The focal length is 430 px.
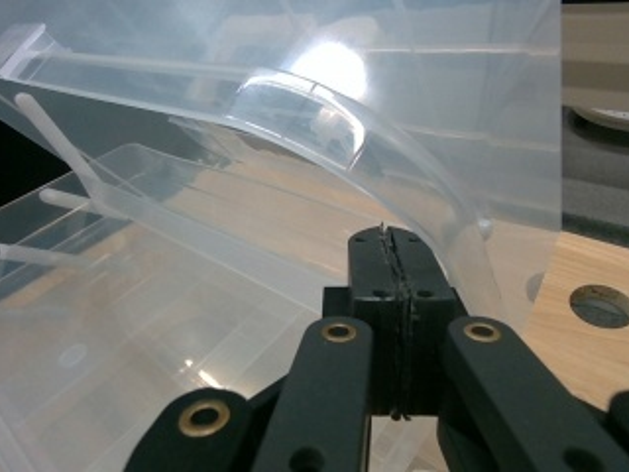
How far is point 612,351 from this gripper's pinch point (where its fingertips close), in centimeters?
30.2

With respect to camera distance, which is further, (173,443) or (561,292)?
(561,292)

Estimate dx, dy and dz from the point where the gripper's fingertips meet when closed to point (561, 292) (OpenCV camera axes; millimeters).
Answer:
(202, 43, 252)

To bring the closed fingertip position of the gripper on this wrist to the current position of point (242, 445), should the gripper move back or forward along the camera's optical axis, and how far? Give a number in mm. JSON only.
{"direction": "back", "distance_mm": 56}

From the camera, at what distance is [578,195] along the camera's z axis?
4.468 ft

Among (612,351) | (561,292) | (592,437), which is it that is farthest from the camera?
(561,292)

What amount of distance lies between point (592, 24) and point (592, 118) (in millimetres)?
649

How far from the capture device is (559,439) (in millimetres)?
49

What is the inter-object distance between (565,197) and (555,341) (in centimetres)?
124.7

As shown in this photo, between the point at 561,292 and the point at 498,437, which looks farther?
the point at 561,292

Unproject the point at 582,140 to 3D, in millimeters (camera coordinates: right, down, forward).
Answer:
(1065, -379, 1609)

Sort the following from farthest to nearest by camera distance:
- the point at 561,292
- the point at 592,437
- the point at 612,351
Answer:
the point at 561,292 → the point at 612,351 → the point at 592,437

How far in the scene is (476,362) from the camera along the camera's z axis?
0.07m

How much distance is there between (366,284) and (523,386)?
1.53 inches

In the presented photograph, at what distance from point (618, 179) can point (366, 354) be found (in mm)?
1686

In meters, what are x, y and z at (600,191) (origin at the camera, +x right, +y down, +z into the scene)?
(0.960, -0.149, 1.356)

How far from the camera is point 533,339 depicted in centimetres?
33.3

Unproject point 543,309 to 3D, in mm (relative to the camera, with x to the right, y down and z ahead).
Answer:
(198, 64, 354)

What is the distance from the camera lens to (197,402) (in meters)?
0.06

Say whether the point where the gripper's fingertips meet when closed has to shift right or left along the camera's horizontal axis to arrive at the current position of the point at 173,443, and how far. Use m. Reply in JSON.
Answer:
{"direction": "left", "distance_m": 0.035}

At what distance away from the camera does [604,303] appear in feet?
1.13

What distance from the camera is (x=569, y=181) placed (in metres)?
1.43

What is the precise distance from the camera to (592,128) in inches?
65.28

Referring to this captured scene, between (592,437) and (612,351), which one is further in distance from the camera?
(612,351)

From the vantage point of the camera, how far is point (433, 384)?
0.08m

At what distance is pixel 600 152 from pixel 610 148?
4.9cm
